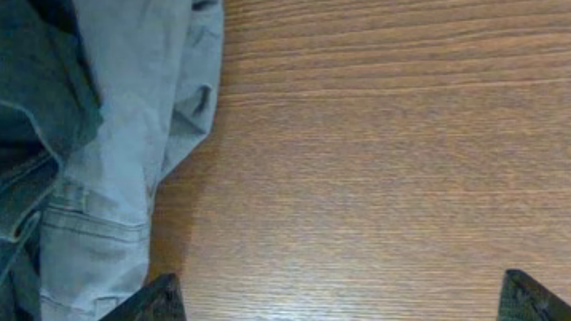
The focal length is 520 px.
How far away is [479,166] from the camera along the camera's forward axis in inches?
10.02

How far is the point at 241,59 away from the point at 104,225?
0.119 m

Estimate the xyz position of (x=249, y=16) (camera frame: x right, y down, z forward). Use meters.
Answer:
(-0.020, -0.083, 0.297)

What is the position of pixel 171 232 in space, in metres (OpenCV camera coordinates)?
(-0.072, 0.045, 0.350)

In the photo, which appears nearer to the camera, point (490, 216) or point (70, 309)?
point (490, 216)

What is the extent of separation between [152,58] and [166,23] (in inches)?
0.75

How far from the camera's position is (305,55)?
28.6 cm

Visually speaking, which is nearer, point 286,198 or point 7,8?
point 7,8

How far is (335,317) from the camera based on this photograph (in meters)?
0.307

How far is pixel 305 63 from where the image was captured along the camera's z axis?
28.7 cm

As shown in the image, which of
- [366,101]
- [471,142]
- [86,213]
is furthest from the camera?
[86,213]

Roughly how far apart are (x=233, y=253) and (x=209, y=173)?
0.051m

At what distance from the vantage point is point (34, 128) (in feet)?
0.760

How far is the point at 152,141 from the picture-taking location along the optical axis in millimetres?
280

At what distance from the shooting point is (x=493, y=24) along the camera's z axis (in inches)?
9.40

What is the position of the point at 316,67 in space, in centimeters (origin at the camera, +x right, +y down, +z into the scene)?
(1.8, -5.1, 28.4)

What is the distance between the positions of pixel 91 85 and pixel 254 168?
0.101m

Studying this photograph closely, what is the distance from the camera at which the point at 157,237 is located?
0.356m

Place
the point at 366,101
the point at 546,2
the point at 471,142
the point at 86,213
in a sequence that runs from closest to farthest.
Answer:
the point at 546,2 → the point at 471,142 → the point at 366,101 → the point at 86,213

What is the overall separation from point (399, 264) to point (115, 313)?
0.223 meters

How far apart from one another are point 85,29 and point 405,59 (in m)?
0.159

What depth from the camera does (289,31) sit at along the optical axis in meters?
0.288

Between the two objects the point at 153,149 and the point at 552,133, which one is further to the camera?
the point at 153,149
